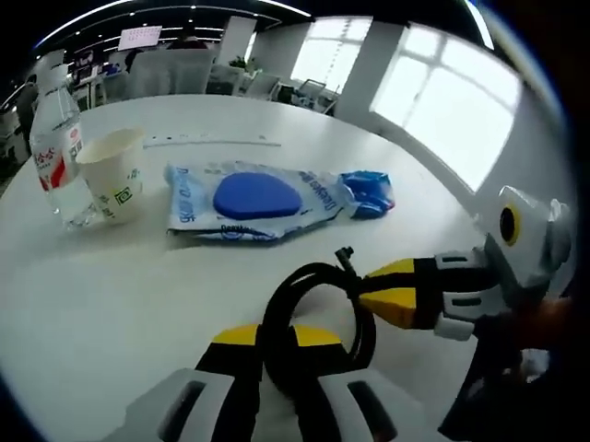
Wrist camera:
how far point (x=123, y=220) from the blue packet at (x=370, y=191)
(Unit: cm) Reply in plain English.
Measured point to point, point (x=123, y=220) and the blue packet at (x=370, y=191) are 34.4 cm apart.
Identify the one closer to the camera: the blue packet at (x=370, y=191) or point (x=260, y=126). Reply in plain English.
Measured from the camera, the closer of the blue packet at (x=370, y=191) and point (x=260, y=126) is the blue packet at (x=370, y=191).
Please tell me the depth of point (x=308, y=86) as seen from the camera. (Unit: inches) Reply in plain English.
Point (x=308, y=86) has a depth from the camera of 84.7 in.
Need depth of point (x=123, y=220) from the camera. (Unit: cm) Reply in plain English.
The z-distance from the camera to point (x=123, y=220) is 15.8 cm.
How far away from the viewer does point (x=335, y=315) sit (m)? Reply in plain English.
Along the camera's viewing axis, point (x=335, y=315) is 0.161 m out.
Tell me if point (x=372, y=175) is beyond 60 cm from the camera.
No.
